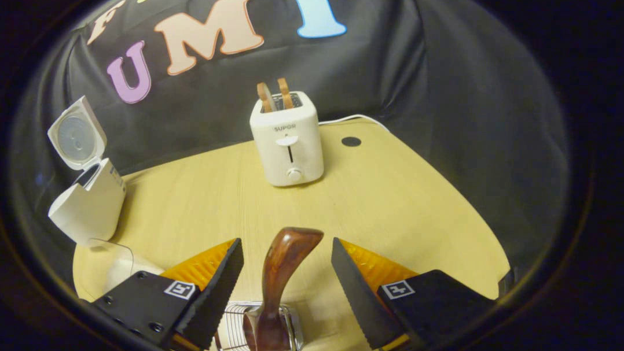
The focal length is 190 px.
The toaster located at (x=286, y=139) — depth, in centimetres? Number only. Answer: 31.0
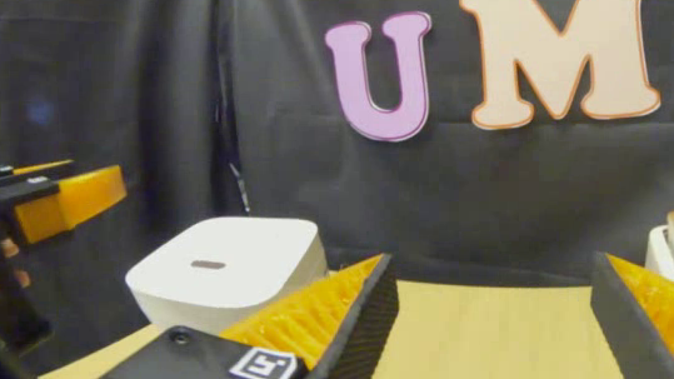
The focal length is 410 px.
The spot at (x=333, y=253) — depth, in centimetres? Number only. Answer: 104.8
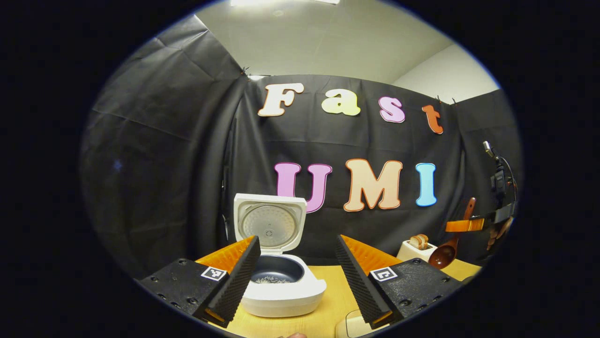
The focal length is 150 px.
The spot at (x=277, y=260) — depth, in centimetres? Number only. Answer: 43.2
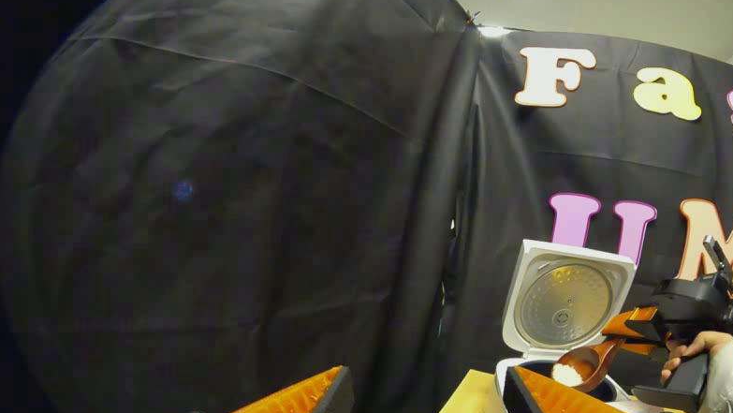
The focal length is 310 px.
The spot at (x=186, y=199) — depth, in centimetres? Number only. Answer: 29.1
